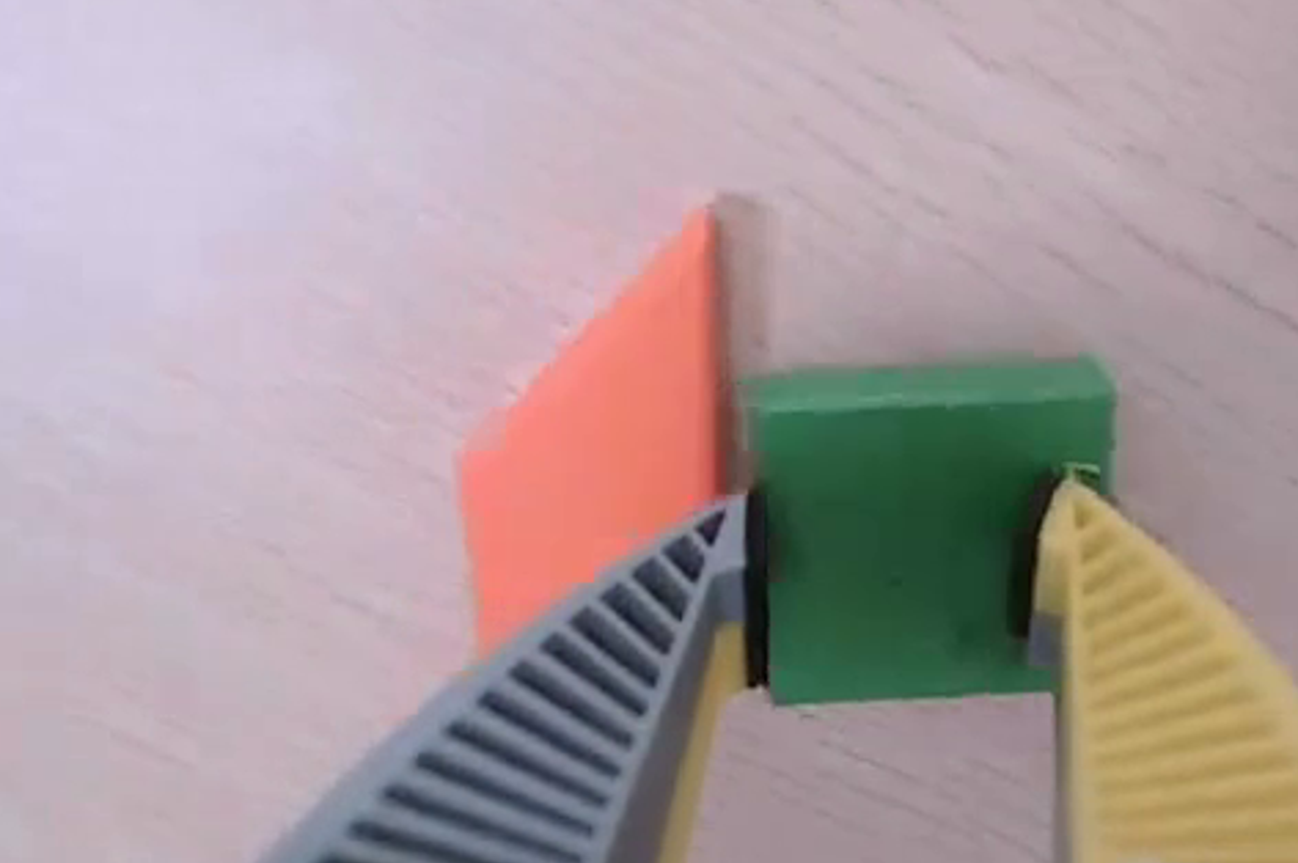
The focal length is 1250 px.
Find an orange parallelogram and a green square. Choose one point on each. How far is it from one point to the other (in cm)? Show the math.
Orange parallelogram: pixel (598, 460), depth ≈ 12.0 cm
Green square: pixel (897, 474), depth ≈ 11.6 cm
Gap in the image plane ≈ 2.9 cm
Depth gap = 12.0 - 11.6 = 0.4 cm
Straight-line distance = sqrt(gap in the image plane^2 + depth gap^2) = sqrt(2.9^2 + 0.4^2) = 2.9 cm
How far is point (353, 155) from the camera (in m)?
0.115
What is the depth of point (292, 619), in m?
0.132
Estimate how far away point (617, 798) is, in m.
0.086
